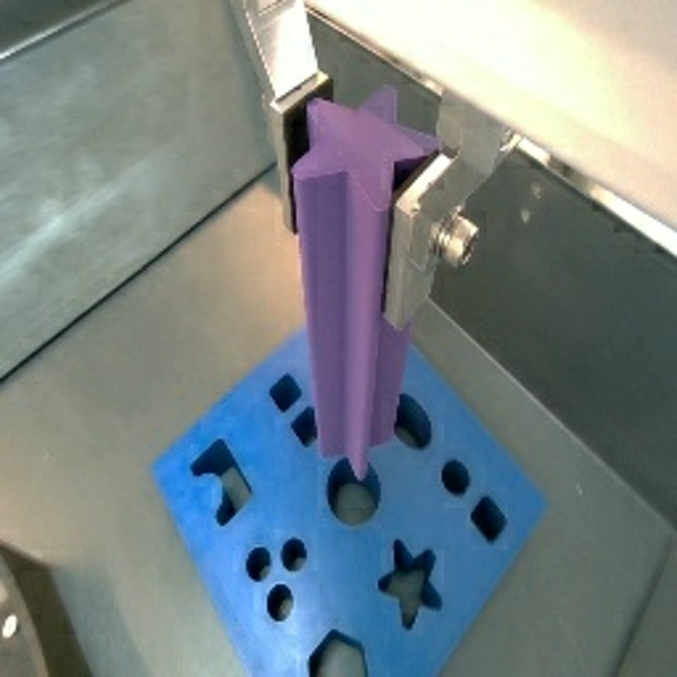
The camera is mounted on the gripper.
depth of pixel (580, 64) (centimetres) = 6.7
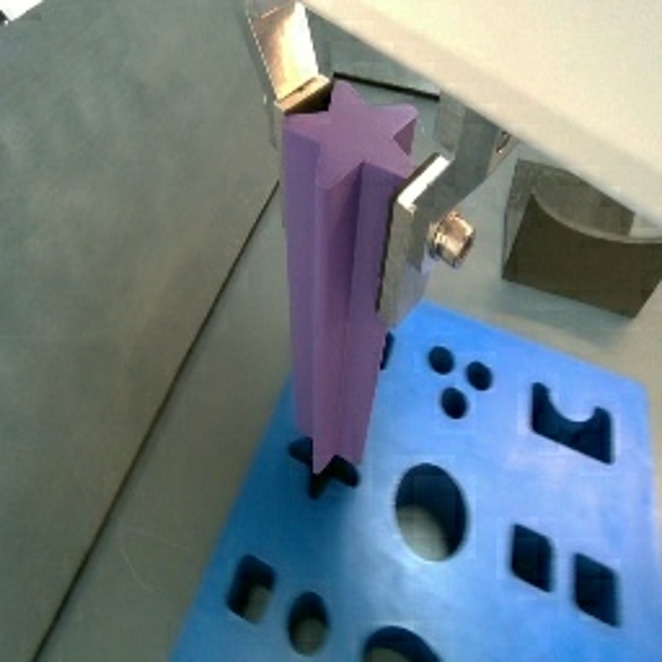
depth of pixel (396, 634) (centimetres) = 20.9
